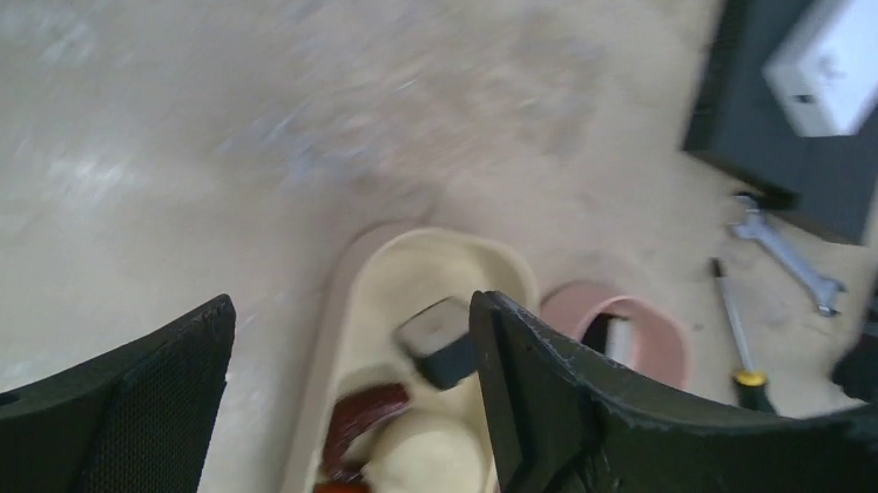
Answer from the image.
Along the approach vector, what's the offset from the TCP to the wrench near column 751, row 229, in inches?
About 6.4 in along the axis.
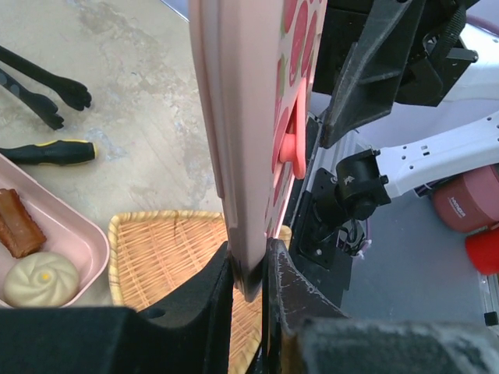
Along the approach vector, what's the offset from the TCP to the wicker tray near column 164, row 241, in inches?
About 5.6 in along the axis.
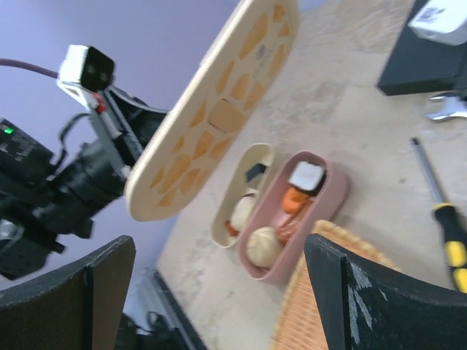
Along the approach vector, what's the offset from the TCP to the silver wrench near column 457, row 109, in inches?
About 7.7 in along the axis.
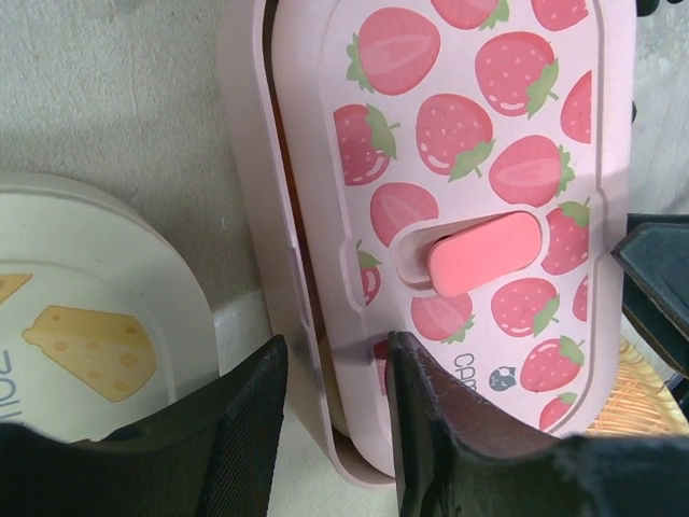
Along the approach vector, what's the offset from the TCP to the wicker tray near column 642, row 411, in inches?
About 1.9 in along the axis.
